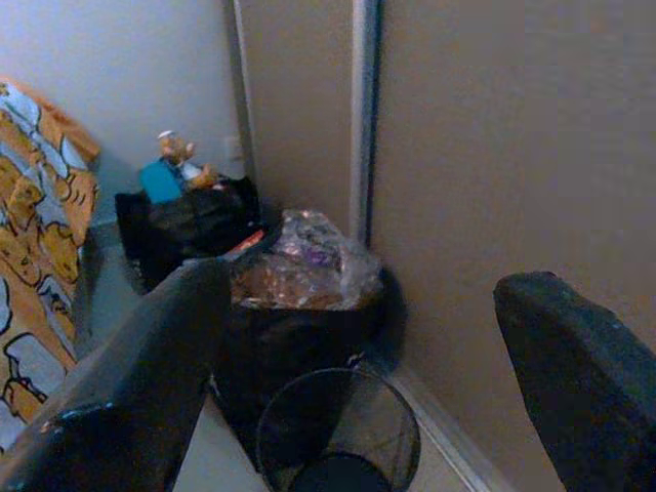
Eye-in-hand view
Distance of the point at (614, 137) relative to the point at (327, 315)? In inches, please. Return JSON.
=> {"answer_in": 20.0}
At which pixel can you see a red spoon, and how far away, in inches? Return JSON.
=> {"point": null, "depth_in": null}
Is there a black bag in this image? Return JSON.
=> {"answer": true}
